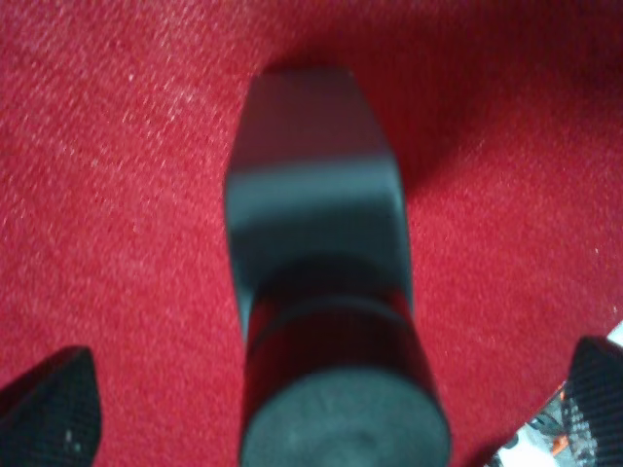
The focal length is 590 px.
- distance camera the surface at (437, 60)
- 19.6 cm
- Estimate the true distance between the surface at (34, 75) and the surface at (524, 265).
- 18.8 cm
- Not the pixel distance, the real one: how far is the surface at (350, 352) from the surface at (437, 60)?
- 13.9 cm
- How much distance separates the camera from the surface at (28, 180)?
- 21.0 cm
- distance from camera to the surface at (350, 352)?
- 8.5 cm
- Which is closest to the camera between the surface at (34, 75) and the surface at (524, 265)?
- the surface at (34, 75)
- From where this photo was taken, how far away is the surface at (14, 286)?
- 22.8 cm
